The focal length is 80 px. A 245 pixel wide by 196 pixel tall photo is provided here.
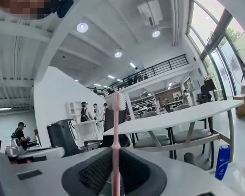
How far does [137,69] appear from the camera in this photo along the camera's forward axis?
624.4 cm

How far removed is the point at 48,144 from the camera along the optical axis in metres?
1.440

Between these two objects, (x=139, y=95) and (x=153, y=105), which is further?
(x=139, y=95)

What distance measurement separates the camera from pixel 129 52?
609.9cm

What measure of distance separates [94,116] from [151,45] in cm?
614.6

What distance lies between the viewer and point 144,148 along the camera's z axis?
770 millimetres

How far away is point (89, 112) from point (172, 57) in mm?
6063

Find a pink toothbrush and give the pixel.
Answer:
(117,126)

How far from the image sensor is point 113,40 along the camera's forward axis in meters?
5.031

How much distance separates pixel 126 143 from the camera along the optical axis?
3.280 ft

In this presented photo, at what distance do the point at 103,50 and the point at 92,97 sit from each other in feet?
12.391

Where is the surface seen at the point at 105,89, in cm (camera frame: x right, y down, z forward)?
(-163.4, -81.3, 763.8)

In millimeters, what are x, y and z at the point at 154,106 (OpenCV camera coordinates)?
(2220, 553, 5461)

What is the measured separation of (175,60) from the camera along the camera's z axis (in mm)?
4795

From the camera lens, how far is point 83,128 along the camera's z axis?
1.442m

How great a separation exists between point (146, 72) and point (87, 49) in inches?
178.32

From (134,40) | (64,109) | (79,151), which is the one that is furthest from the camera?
(134,40)

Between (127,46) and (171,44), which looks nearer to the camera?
(171,44)
